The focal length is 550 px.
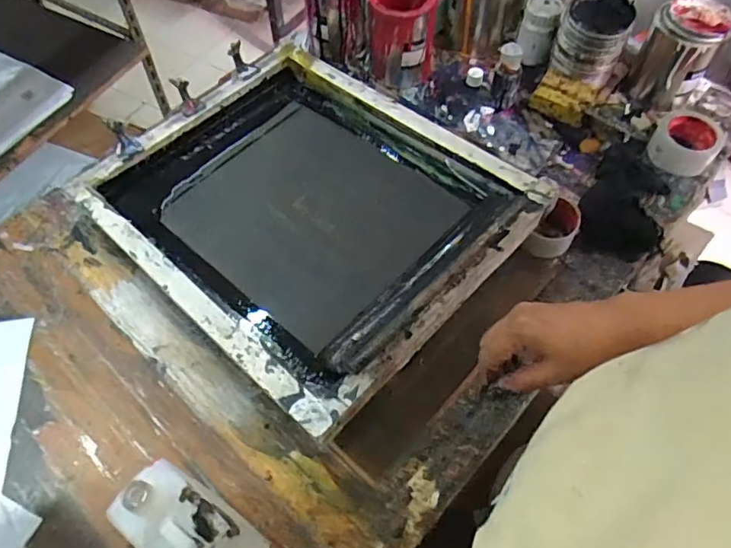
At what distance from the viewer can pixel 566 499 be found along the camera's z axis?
0.337 m

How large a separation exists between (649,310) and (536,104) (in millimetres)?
558

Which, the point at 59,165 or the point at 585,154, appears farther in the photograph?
the point at 59,165

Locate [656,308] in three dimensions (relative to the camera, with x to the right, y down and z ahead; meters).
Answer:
(0.246, 0.029, 0.462)

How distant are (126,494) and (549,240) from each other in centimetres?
61.7

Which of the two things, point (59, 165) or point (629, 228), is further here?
point (59, 165)

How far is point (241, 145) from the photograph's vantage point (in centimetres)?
90.5

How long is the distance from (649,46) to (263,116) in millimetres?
704

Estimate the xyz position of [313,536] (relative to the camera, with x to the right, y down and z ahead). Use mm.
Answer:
(-58, 294, 625)

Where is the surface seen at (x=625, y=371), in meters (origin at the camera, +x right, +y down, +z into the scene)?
(0.181, 0.068, 0.382)

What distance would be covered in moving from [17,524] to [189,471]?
194mm

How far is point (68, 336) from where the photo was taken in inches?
29.68

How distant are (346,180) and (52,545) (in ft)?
1.957

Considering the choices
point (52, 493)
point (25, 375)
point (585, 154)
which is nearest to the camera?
point (52, 493)

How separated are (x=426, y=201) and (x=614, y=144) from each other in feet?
1.131

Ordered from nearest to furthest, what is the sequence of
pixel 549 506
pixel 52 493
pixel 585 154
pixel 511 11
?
1. pixel 549 506
2. pixel 52 493
3. pixel 585 154
4. pixel 511 11

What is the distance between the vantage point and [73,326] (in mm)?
761

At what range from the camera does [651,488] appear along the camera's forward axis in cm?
28.0

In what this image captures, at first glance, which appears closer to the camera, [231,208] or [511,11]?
[231,208]

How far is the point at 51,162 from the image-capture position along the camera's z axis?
1.965 m

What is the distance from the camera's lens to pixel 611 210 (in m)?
0.808

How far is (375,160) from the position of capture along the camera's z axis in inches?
34.15

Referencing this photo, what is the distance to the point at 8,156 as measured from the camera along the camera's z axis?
1417 mm
